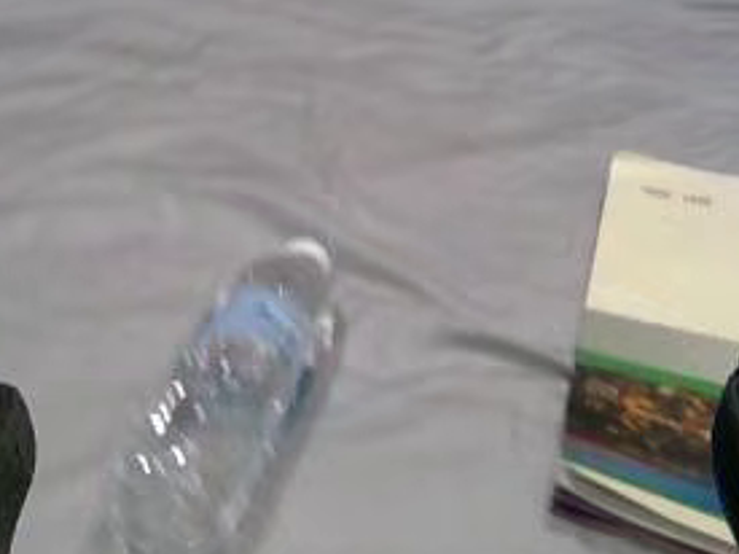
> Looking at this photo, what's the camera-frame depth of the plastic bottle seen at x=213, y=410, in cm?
48.5 cm
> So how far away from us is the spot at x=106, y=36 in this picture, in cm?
87.8 cm
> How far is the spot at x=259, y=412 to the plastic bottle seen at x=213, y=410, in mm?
21 mm
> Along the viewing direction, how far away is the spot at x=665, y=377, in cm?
52.1 cm
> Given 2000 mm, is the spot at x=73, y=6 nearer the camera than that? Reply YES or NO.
YES
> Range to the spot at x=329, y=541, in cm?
44.5 cm
